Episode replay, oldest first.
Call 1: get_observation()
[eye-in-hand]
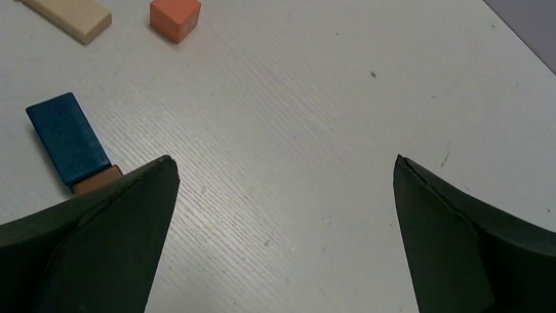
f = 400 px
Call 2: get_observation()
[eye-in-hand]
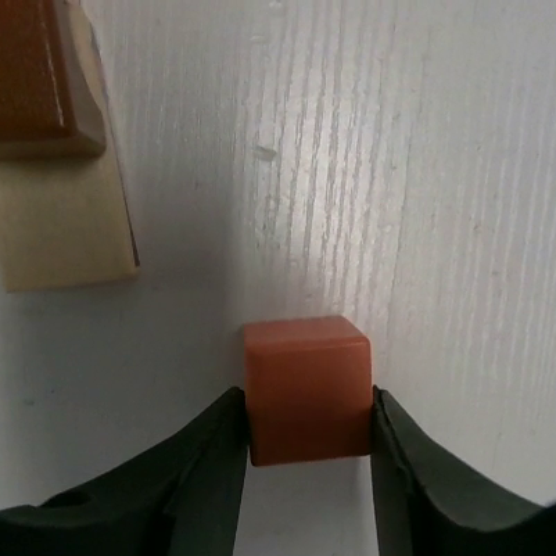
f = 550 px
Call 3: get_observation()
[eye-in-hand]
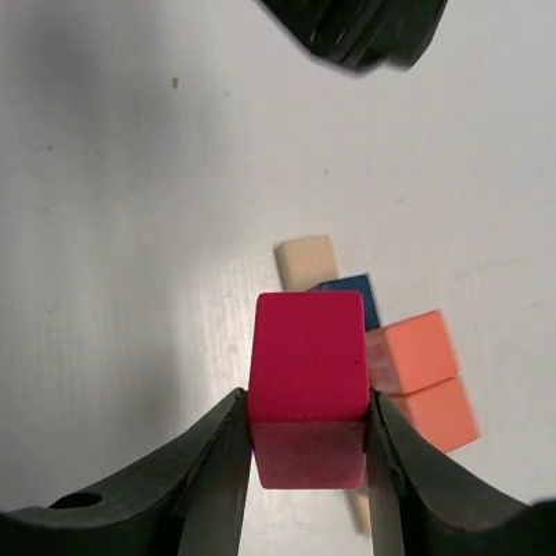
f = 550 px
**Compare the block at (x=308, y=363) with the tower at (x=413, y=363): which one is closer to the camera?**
the block

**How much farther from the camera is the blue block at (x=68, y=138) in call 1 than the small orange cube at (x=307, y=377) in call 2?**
0.135m

